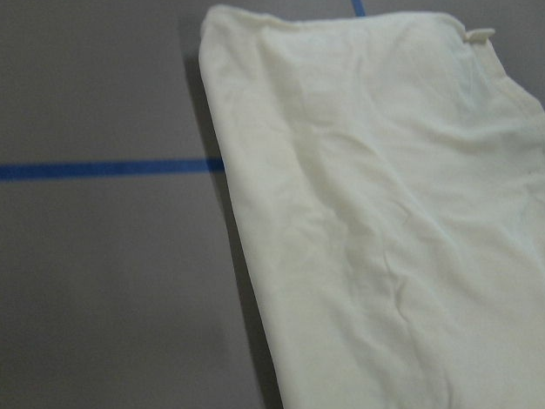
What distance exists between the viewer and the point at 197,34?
0.968ft

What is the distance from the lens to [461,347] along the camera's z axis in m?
0.246

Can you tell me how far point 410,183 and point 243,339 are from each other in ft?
0.519

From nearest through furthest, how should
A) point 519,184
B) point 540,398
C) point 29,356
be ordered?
point 29,356 → point 540,398 → point 519,184

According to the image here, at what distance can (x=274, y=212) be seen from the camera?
250mm

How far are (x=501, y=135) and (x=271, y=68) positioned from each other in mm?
199

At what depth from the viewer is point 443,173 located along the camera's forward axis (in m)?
0.304

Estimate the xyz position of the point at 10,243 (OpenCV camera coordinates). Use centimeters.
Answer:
(-13.9, 2.1, 21.4)

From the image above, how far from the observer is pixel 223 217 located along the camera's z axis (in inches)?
9.98

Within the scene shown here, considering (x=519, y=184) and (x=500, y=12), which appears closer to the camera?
(x=519, y=184)

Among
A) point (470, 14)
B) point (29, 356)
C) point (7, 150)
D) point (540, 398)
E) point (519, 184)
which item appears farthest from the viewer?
point (470, 14)

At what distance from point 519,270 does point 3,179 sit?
0.331m

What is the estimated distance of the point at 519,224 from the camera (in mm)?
303

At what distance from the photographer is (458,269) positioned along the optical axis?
10.54 inches

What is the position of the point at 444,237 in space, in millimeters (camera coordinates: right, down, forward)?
(116, 22, 273)

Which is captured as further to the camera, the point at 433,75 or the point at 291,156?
the point at 433,75

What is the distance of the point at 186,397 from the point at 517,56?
1.395ft

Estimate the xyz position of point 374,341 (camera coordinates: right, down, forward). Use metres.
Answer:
(0.059, 0.079, 0.234)

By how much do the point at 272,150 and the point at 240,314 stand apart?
0.105 metres

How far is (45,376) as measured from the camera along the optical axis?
19.9 centimetres

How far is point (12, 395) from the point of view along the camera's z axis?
19.3cm

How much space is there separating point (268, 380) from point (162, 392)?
0.191 feet

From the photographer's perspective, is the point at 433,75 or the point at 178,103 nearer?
the point at 178,103
